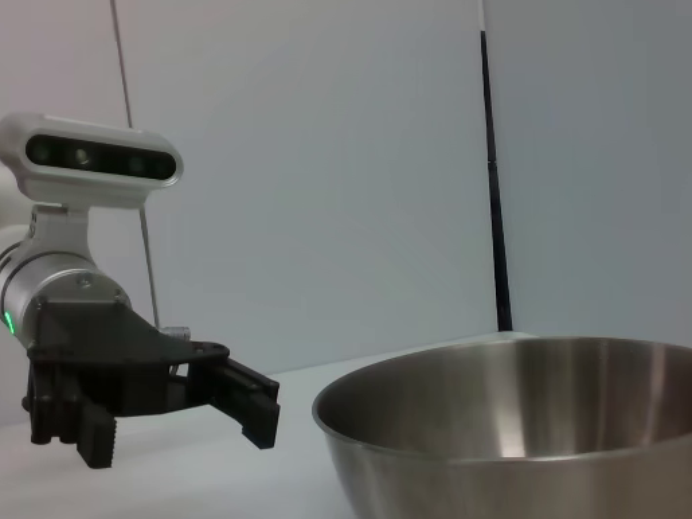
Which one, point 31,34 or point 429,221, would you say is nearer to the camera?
point 31,34

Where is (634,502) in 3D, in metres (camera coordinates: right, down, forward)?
(0.118, 0.100, 0.329)

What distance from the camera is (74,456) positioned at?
2.246 ft

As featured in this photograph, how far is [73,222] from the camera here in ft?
1.588

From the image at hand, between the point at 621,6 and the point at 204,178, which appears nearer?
the point at 621,6

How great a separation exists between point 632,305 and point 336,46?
415mm

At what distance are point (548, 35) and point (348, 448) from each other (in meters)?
0.618

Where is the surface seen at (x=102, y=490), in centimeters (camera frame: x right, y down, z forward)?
(-17.5, 16.7, 59.7)

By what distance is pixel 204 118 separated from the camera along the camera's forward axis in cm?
85.0

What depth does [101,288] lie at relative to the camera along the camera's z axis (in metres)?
0.462

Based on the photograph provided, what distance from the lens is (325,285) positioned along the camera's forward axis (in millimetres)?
915

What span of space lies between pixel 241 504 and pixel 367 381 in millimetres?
136

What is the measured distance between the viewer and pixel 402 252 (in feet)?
3.100

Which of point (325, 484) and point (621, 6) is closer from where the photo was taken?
point (325, 484)

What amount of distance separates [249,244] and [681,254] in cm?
43.5

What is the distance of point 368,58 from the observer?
90.7 centimetres

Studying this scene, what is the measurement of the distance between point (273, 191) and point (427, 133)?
0.197m

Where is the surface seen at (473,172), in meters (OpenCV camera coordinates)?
(0.152, -0.104, 0.968)

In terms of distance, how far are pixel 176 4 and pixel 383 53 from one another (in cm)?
22.6

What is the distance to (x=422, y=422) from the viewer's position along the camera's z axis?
0.492 meters

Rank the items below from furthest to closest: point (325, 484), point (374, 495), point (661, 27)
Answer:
point (661, 27) > point (325, 484) > point (374, 495)

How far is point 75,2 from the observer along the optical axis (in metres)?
0.798

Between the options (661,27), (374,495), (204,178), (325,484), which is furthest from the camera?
(204,178)
